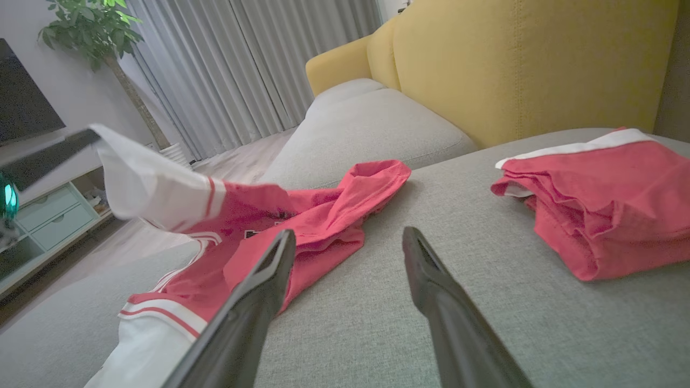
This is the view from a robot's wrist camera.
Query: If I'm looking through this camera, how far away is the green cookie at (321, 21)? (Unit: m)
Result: I don't see the green cookie anywhere in the frame.
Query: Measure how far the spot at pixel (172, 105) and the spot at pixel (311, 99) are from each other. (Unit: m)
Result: ~1.78 meters
